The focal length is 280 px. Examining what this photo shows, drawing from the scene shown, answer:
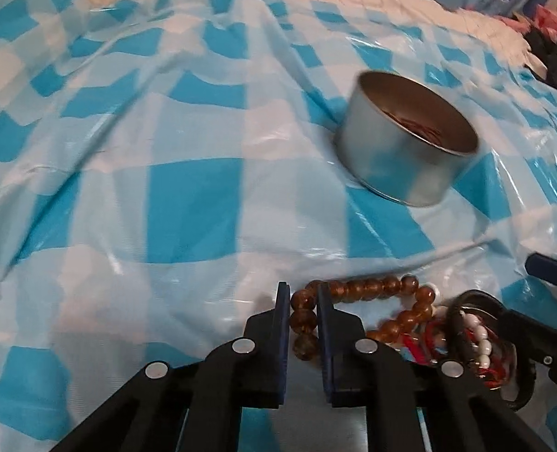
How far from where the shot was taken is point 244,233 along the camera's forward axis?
14.8 cm

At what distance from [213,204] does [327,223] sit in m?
0.062

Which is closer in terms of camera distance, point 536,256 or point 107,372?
point 107,372

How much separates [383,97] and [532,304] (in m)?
0.199

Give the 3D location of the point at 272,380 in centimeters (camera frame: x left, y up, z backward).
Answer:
(0.2, -4.2, -6.9)

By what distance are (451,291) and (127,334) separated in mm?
178

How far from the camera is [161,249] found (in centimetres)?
14.3

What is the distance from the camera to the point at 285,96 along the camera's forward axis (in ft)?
0.646

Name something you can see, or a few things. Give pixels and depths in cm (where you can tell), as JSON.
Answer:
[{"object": "blue-checked plastic sheet", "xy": [192, 206], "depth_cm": 14.9}, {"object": "brown bead bracelet", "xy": [374, 290]}]

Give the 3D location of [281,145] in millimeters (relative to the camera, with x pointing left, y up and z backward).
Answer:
(-1, 46, -157)

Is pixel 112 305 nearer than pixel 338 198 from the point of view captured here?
Yes

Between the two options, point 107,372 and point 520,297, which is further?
point 520,297

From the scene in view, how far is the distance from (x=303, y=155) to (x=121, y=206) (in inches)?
4.30

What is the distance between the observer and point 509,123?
223mm

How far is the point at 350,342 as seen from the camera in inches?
3.19

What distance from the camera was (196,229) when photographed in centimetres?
14.8

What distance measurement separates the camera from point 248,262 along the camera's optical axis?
14.3 cm

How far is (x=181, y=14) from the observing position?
26.2 centimetres
